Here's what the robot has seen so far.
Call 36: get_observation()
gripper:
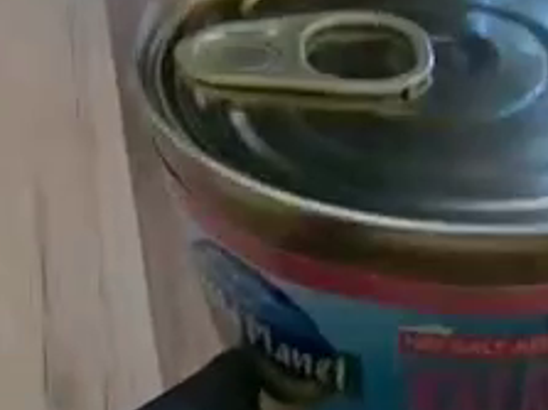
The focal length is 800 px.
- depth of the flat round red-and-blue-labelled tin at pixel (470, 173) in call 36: 8.9 centimetres
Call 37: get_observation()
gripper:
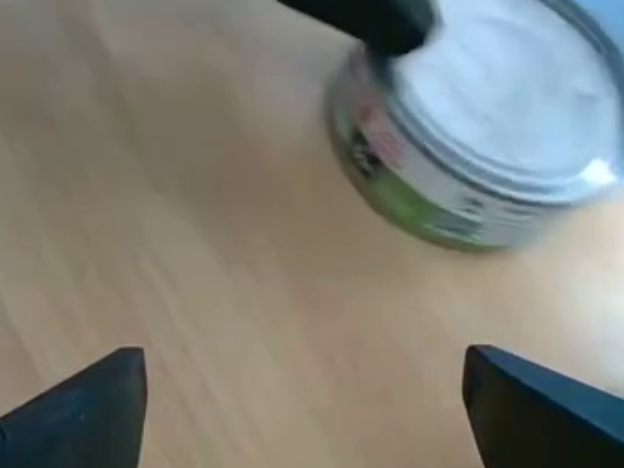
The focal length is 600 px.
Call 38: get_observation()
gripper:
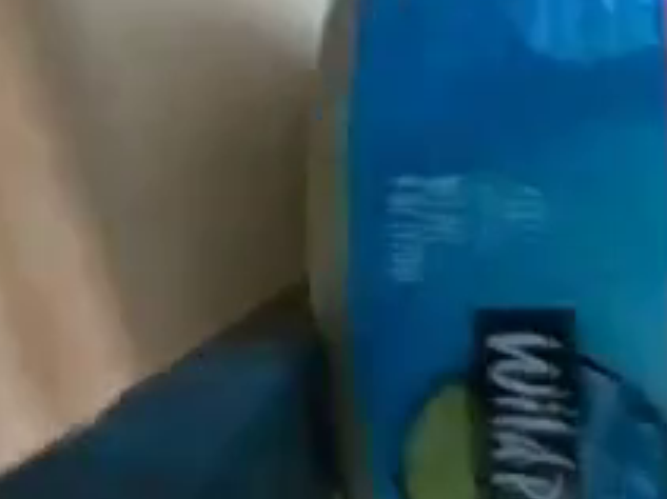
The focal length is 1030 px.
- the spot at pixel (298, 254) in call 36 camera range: 8.8 centimetres
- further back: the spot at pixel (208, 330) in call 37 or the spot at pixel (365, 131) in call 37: the spot at pixel (208, 330) in call 37
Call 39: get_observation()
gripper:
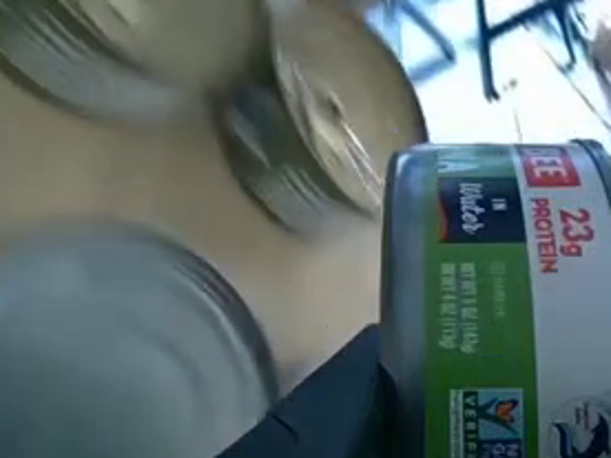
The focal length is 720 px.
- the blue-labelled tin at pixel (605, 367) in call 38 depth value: 8.0 centimetres
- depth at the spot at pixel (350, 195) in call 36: 8.8 centimetres
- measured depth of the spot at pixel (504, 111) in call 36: 9.5 centimetres
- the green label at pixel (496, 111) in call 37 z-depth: 17.1 centimetres
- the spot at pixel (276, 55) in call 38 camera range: 14.0 centimetres
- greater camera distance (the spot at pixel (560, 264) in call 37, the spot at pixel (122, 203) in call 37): the spot at pixel (122, 203) in call 37
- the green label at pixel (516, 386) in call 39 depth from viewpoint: 7.6 centimetres
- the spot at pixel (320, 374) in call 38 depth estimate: 9.0 centimetres
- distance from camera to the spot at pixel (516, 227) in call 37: 17.9 centimetres
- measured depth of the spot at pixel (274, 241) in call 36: 8.9 centimetres
